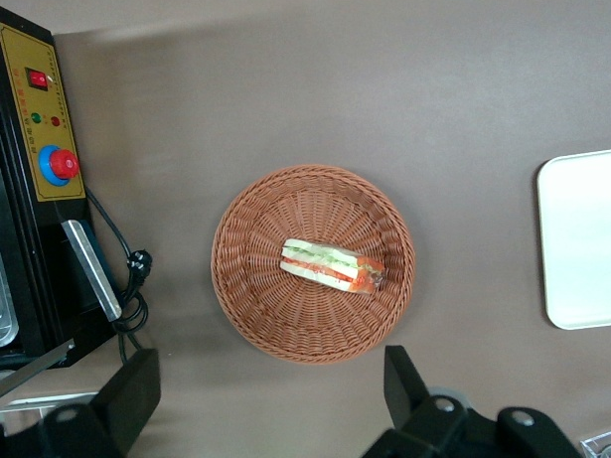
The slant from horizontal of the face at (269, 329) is 60°.
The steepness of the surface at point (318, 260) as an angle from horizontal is 48°.
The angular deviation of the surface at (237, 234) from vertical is 36°.
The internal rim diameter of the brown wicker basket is 27.2 cm.
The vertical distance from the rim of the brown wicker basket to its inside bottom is 4.4 cm.
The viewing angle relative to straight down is 9°.
